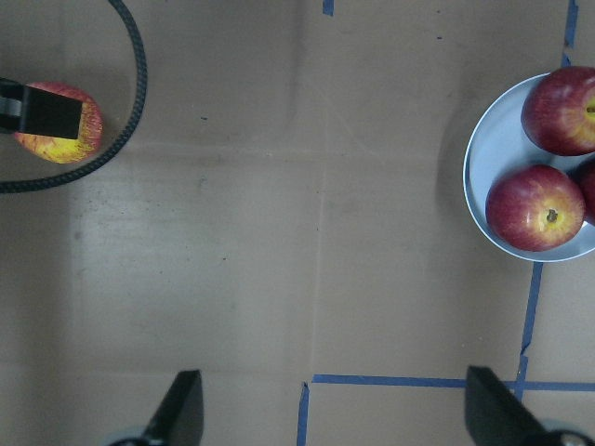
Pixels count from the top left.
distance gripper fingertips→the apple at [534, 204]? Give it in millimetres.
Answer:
Roughly 291 millimetres
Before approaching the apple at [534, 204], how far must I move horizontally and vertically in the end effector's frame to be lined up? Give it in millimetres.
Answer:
Right by 189 millimetres / up by 54 millimetres
